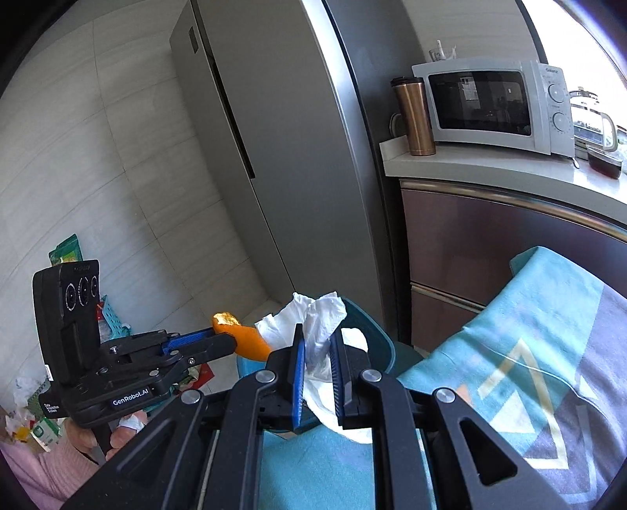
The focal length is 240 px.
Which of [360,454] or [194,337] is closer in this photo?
[360,454]

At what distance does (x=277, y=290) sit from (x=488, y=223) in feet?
3.719

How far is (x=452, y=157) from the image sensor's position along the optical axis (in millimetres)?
439

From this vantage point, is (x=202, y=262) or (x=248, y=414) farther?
(x=202, y=262)

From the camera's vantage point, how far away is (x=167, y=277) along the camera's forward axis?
1.136m

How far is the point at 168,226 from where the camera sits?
3.522 ft

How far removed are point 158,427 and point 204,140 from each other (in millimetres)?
1242

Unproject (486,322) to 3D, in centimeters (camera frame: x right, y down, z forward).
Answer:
(17.7, 5.2, 19.9)

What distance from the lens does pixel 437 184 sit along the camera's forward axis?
1.524ft

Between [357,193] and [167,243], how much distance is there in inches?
40.91

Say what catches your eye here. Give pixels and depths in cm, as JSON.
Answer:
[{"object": "crumpled white tissue", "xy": [314, 318], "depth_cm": 11.8}]

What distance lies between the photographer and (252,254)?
4.360 feet

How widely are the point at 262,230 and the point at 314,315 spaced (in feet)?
3.206

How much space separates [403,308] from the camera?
0.806 meters

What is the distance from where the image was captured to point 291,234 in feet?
2.866

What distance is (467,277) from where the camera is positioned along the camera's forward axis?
532 millimetres

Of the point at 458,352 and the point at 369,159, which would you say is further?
the point at 369,159

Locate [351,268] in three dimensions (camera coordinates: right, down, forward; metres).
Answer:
(0.110, -0.009, 0.728)
